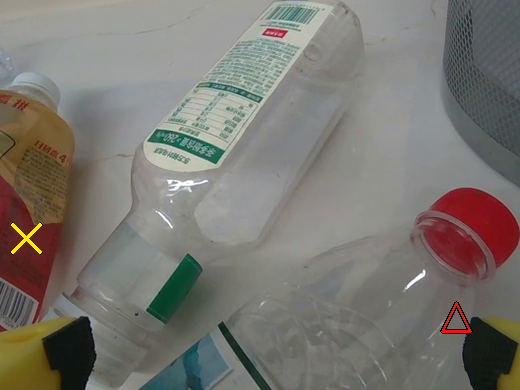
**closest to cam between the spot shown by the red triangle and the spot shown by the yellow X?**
Pretty sure it's the spot shown by the red triangle.

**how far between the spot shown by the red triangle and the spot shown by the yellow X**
Looks like 7.8 inches.

